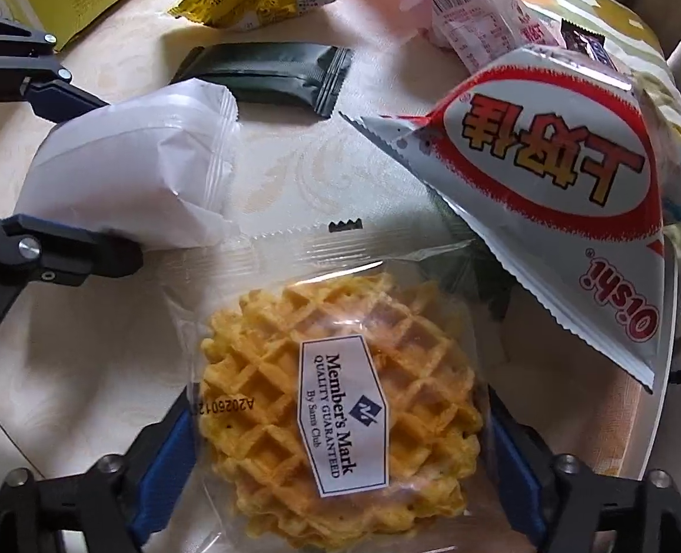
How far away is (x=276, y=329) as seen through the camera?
96 mm

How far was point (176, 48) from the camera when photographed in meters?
0.168

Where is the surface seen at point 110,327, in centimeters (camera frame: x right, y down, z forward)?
(-8.4, 1.8, 11.2)

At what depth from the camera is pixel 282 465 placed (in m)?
0.080

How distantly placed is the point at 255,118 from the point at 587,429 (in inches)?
6.95

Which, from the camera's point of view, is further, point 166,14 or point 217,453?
point 166,14

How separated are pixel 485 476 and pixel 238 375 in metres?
0.078

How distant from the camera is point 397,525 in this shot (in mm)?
75

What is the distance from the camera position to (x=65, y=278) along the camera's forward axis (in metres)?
0.089

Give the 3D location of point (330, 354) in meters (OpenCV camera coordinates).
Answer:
(-0.003, 0.020, 0.090)

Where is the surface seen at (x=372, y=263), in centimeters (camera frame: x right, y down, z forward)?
(1.1, -0.4, 11.9)

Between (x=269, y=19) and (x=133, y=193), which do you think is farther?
(x=269, y=19)

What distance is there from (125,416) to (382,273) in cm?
9.8

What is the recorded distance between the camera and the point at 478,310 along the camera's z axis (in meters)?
0.114

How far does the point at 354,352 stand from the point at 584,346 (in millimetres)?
86

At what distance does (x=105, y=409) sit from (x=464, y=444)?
117 millimetres

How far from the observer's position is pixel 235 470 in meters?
0.081

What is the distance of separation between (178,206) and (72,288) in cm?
6.9

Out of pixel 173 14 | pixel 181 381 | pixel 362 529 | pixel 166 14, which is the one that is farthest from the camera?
pixel 166 14

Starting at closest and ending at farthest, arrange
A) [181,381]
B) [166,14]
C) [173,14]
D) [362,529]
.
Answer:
[362,529] < [181,381] < [173,14] < [166,14]

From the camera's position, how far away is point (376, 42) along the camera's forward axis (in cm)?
16.2

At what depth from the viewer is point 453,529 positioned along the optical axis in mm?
89
